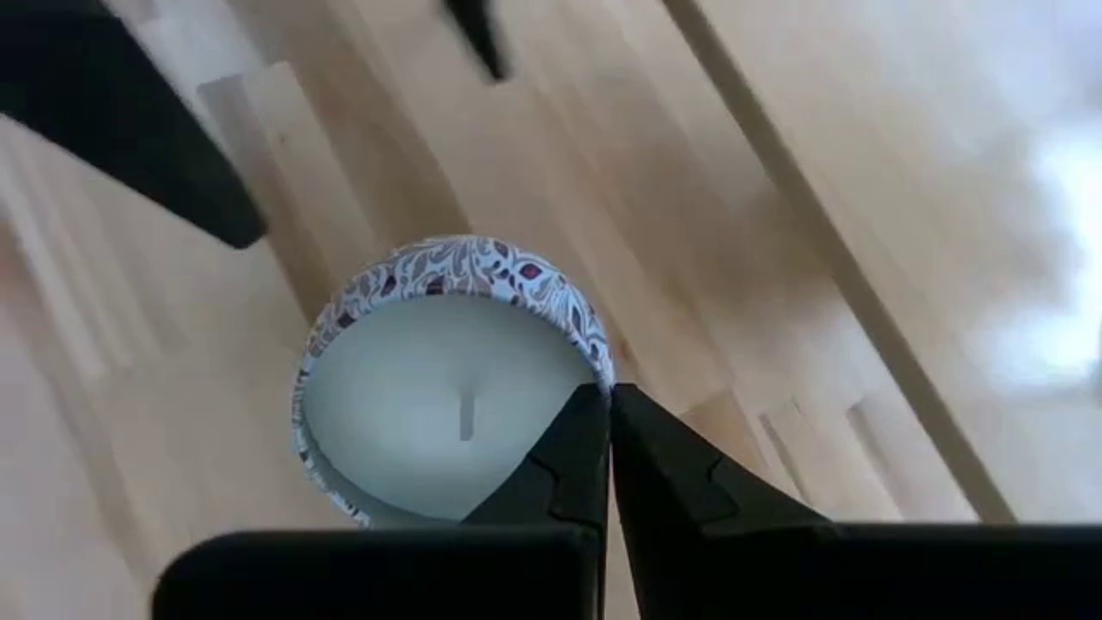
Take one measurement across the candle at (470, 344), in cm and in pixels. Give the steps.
True span ≈ 6.3 cm
Opposite edges: (316, 479), (557, 269)
Apparent span = √((557 - 316)² + (479 - 269)²) = 320 px
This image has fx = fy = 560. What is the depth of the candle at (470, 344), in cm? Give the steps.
Distance = focal length · true span / apparent span = 560 · 6.3 / 320 = 11.0 cm
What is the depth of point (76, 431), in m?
0.225
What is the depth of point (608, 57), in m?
0.323
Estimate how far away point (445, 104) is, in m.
0.294
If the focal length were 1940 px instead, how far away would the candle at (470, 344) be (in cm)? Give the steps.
Distance = focal length · true span / apparent span = 1940 · 6.3 / 320 = 38.2 cm
